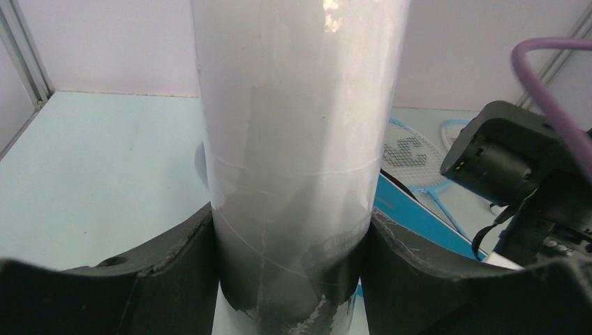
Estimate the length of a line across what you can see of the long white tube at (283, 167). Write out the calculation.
Actual size ≈ 5.4 cm
Edge pixels: (207, 167), (379, 167)
Apparent size = 379 - 207 = 172 px
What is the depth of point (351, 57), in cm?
6.9
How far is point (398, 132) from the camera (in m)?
0.66
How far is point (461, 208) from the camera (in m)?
0.51
